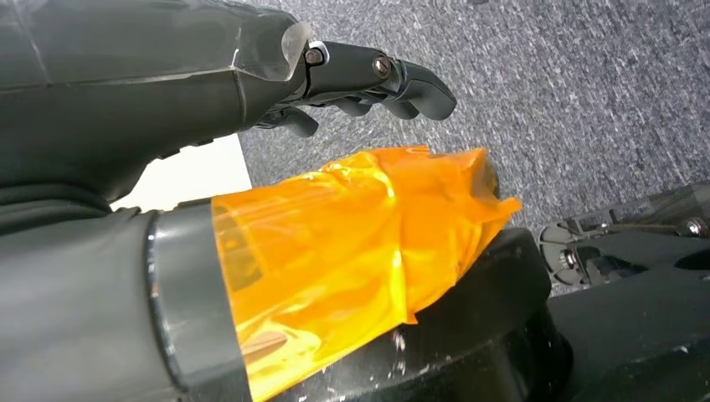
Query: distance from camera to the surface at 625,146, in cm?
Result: 46.0 centimetres
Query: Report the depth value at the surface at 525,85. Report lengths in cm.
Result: 54.1 centimetres
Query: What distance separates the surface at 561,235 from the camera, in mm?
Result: 515 millimetres
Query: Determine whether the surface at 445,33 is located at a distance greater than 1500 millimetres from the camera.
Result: No
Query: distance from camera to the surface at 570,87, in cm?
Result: 49.7 centimetres
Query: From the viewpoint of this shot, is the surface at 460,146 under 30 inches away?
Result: Yes
